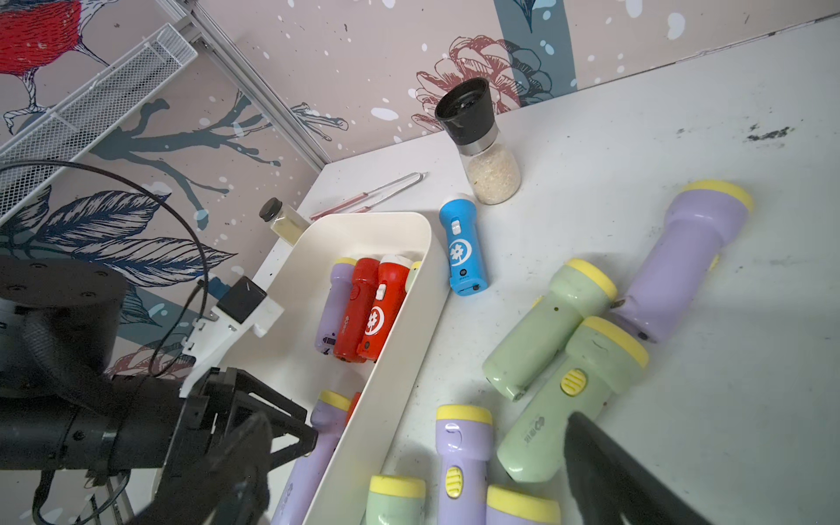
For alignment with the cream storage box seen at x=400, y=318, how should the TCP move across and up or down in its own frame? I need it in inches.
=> Left by 0.7 in, then down by 2.9 in
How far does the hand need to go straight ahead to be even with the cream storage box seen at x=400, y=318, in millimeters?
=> 153 mm
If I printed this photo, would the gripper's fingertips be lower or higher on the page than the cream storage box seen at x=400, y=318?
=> Lower
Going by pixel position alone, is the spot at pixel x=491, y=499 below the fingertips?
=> Yes
